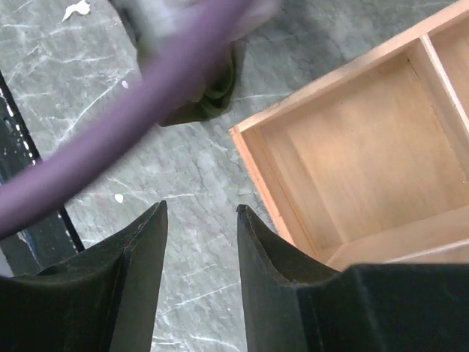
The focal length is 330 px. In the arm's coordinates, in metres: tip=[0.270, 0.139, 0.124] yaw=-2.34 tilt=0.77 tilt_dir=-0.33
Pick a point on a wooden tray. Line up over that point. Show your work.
Wooden tray: at (383, 154)
Where the gripper would land: (262, 168)
Error right in the picture ~ 0.083 m
Error up in the picture ~ 0.015 m
Picture right, in the arm's axes = (cos(yaw), sin(yaw)) = (cos(-2.34), sin(-2.34)) = (-0.696, -0.718)
Picture up, in the arm's axes = (-sin(yaw), cos(yaw)) = (0.718, -0.696)
Move = error right * picture right + error up * picture up = 0.083 * (-0.696, -0.718) + 0.015 * (0.718, -0.696) = (-0.047, -0.070) m
New position = tip + move = (0.270, 0.139) + (-0.047, -0.070) = (0.223, 0.069) m
Distance to move = sqrt((-0.047)**2 + (-0.070)**2) = 0.084 m
Lined up before the move (within 0.02 m)? 0.084 >= 0.02, so no
